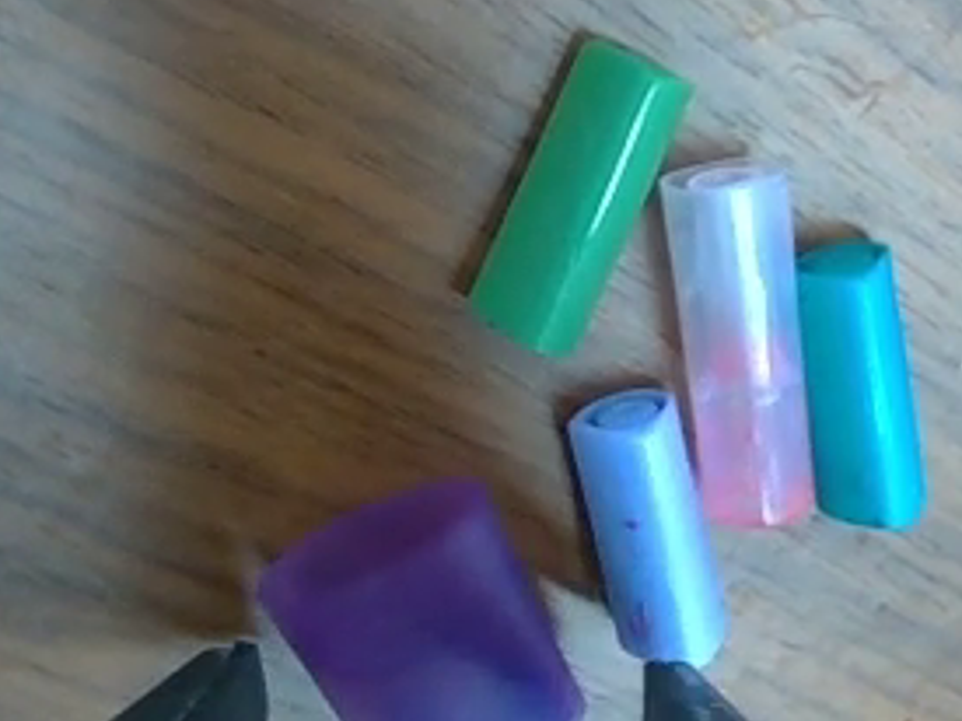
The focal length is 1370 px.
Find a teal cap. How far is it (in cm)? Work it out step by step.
Position in the image: (855, 383)
Edge pixels: (848, 239), (875, 531)
Apparent span = √((875 - 848)² + (531 - 239)²) = 293 px
True span ≈ 3.3 cm
Distance from the camera = focal length · true span / apparent span = 1370 · 3.3 / 293 = 15.4 cm
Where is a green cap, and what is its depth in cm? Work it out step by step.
Position in the image: (578, 194)
Edge pixels: (511, 339), (638, 58)
Apparent span = √((638 - 511)² + (339 - 58)²) = 308 px
True span ≈ 3.0 cm
Distance from the camera = focal length · true span / apparent span = 1370 · 3.0 / 308 = 13.3 cm
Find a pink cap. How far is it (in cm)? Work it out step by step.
Position in the image: (739, 341)
Edge pixels: (720, 161), (760, 526)
Apparent span = √((760 - 720)² + (526 - 161)²) = 367 px
True span ≈ 4.0 cm
Distance from the camera = focal length · true span / apparent span = 1370 · 4.0 / 367 = 14.9 cm
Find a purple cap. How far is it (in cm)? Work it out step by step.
Position in the image: (421, 635)
Edge pixels: (324, 696), (535, 586)
Apparent span = √((535 - 324)² + (696 - 586)²) = 238 px
True span ≈ 2.6 cm
Distance from the camera = focal length · true span / apparent span = 1370 · 2.6 / 238 = 15.0 cm
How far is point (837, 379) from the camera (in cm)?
14.6
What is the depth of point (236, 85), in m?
0.135
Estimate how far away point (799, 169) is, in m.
0.147
